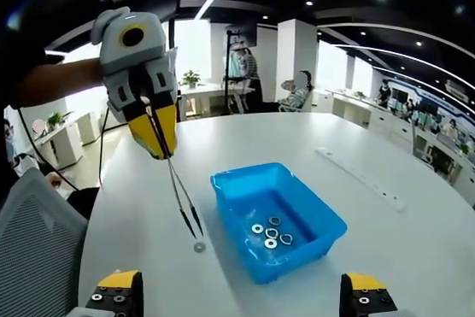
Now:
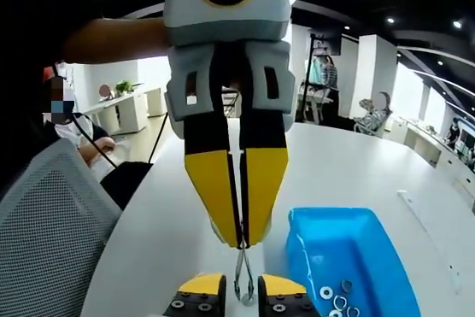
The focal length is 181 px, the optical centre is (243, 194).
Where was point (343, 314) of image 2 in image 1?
[277, 240]
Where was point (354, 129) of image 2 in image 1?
[278, 110]
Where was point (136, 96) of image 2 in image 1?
[68, 127]
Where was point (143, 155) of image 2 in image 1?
[88, 181]
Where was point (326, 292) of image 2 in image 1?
[257, 228]
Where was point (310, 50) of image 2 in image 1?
[227, 47]
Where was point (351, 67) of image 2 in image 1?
[271, 53]
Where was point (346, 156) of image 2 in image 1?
[264, 133]
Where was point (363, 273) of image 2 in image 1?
[287, 210]
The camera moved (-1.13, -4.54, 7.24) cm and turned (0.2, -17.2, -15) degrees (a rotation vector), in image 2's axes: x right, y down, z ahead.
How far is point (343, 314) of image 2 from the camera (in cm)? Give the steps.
Match in image 1: (277, 240)
Lens distortion: too large to triangulate
Depth ≈ 13.7 cm
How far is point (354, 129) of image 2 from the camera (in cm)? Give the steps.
Match in image 1: (278, 110)
Lens distortion: too large to triangulate
Depth ≈ 169.5 cm
